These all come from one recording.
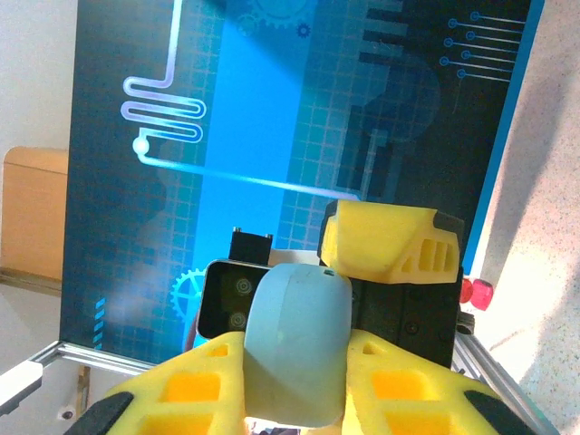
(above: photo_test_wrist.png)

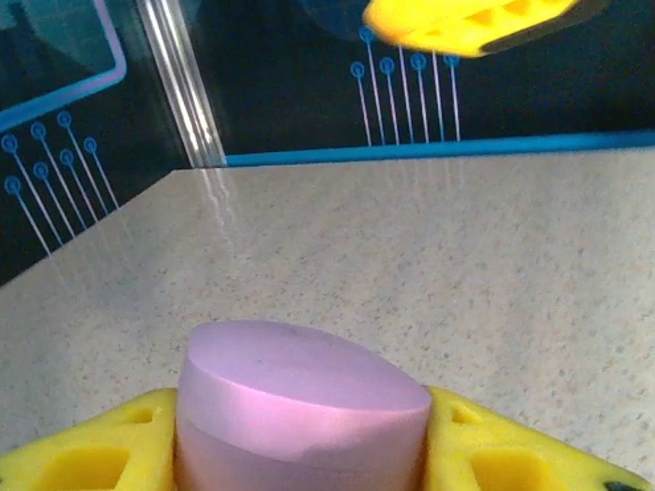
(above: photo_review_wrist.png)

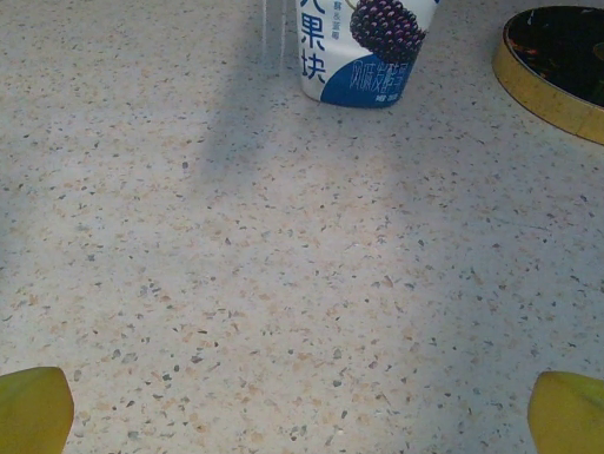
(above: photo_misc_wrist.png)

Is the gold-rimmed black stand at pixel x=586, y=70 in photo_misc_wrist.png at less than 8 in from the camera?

no

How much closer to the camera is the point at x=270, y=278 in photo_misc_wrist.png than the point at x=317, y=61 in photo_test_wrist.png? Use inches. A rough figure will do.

22

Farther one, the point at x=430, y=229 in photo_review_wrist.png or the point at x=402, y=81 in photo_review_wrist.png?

point at x=402, y=81 in photo_review_wrist.png

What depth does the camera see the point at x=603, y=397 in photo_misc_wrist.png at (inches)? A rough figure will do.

3

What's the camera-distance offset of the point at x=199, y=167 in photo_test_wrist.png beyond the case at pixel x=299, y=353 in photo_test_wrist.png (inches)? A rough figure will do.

29

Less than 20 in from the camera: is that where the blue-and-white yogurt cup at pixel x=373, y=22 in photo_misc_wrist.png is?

yes

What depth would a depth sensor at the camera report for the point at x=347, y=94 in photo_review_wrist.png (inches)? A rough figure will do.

25

